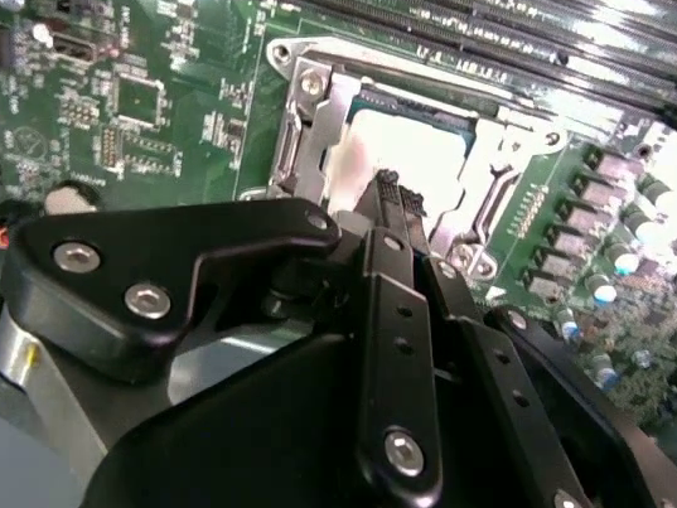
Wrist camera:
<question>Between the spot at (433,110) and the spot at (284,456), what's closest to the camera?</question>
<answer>The spot at (284,456)</answer>
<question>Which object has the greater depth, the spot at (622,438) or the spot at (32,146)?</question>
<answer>The spot at (32,146)</answer>
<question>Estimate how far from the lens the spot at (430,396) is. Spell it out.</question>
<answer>Seventy-four millimetres</answer>
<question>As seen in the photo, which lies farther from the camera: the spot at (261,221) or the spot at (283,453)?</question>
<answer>The spot at (261,221)</answer>
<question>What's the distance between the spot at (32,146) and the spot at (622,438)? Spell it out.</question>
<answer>Two hundred five millimetres</answer>
